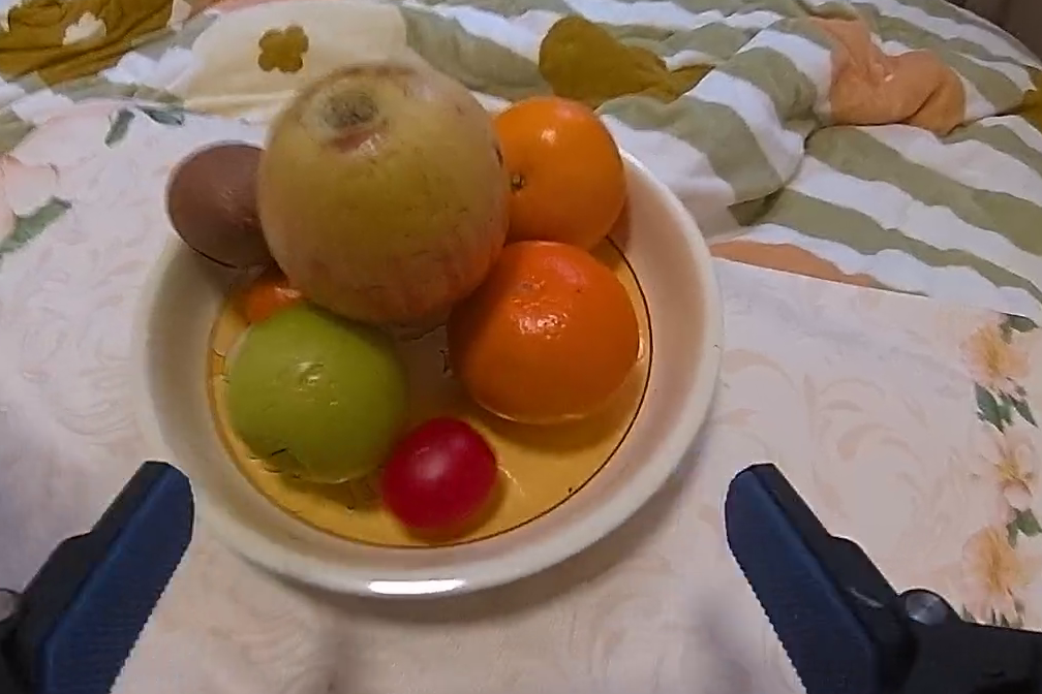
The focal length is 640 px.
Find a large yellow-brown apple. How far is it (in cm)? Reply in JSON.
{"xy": [381, 176], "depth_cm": 14.4}
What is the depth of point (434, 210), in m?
0.150
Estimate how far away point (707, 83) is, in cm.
53.8
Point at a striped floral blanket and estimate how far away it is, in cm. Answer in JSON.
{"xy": [841, 124], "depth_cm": 58.8}
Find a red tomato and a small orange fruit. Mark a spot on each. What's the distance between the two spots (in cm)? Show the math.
Red tomato: pixel (439, 478), depth ≈ 17.1 cm
Small orange fruit: pixel (543, 343), depth ≈ 17.6 cm
Difference in the image plane ≈ 4.7 cm
Depth difference = 17.6 − 17.1 = 0.5 cm
Distance = √(difference in the image plane² + depth difference²) = √(4.7² + 0.5²) = 4.7 cm
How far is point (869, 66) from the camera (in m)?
0.592
